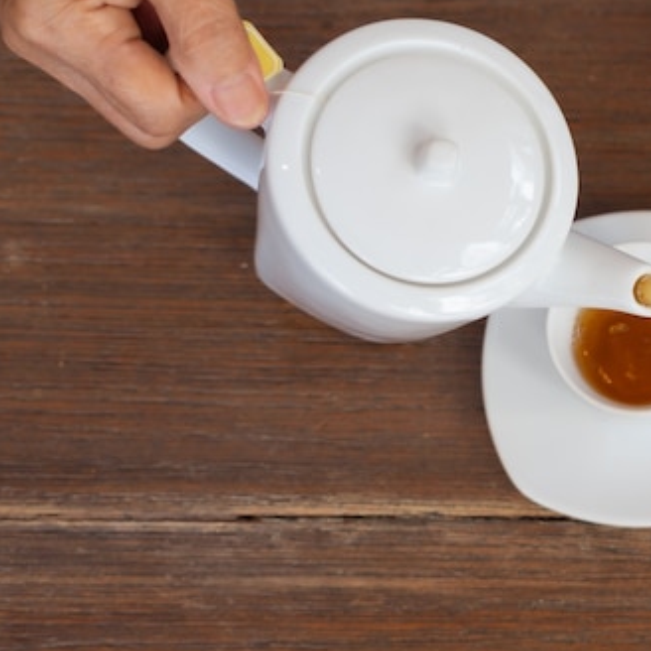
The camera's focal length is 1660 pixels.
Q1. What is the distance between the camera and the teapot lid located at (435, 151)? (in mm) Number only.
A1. 591

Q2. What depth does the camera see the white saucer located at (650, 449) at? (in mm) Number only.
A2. 725

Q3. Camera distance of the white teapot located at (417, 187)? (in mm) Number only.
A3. 600

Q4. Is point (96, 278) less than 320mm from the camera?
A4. no

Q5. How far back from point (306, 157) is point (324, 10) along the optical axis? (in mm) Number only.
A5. 182

